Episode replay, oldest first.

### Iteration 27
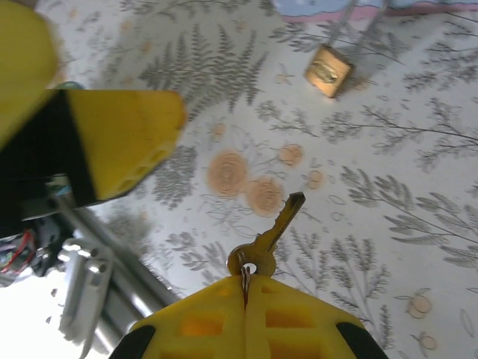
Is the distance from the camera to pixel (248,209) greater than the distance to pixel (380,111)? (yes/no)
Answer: yes
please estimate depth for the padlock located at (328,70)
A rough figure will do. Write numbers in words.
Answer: twenty centimetres
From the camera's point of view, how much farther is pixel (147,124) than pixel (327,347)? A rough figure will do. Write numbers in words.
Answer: eight centimetres
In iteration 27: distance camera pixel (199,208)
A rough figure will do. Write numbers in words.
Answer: twenty-six centimetres

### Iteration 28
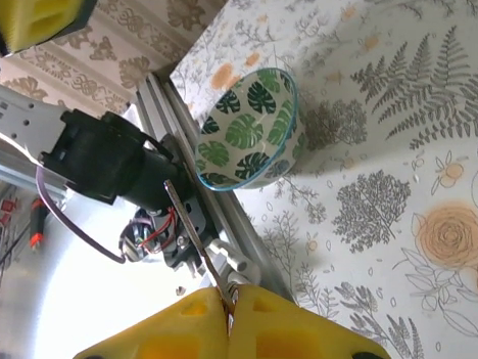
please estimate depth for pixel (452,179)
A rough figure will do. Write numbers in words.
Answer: twenty-six centimetres

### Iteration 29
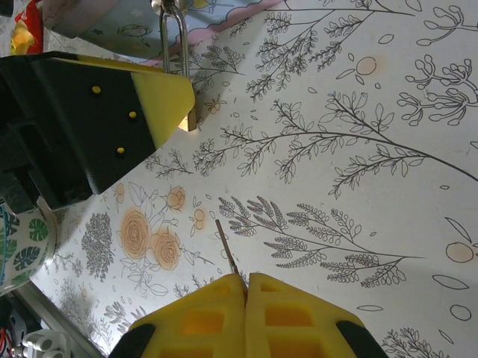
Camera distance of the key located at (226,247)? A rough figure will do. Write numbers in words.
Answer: eighteen centimetres
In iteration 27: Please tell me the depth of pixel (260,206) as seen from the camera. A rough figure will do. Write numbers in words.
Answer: twenty-three centimetres
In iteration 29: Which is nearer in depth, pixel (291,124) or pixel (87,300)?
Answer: pixel (291,124)

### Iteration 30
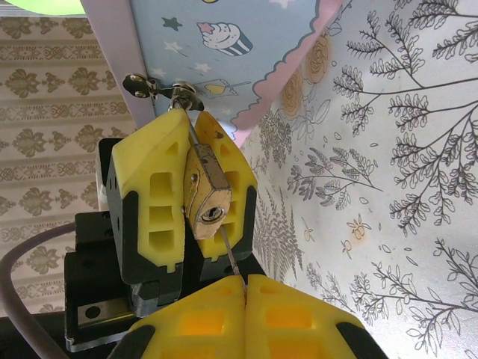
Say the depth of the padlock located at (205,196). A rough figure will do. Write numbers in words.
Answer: ten centimetres
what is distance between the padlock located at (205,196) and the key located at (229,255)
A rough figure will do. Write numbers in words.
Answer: four centimetres
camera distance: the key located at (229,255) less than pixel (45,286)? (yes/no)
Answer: yes

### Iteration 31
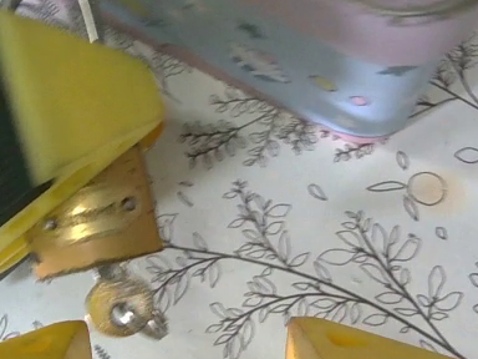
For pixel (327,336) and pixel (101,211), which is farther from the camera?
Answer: pixel (101,211)
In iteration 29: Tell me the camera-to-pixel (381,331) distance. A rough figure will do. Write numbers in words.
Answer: thirteen centimetres
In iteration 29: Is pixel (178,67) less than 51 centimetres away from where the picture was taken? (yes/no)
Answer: yes

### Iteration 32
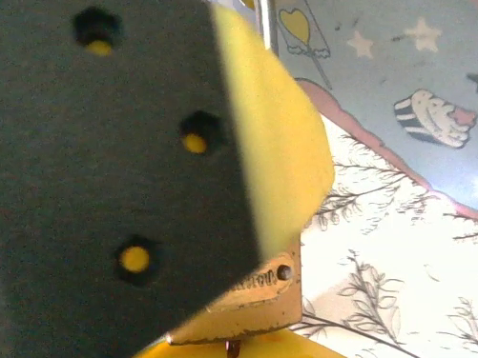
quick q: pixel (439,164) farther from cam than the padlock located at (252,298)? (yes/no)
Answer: yes
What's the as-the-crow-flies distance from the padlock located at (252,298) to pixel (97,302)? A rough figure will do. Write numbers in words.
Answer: four centimetres
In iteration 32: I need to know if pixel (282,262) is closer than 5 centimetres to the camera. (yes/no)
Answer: no
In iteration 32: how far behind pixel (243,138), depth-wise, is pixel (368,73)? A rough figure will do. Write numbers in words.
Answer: seven centimetres
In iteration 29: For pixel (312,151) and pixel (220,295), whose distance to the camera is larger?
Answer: pixel (312,151)
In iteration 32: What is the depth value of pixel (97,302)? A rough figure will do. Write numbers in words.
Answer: four centimetres
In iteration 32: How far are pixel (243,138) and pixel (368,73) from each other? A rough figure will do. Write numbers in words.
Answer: nine centimetres
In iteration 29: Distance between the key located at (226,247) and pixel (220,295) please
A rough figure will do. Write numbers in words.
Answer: ten centimetres
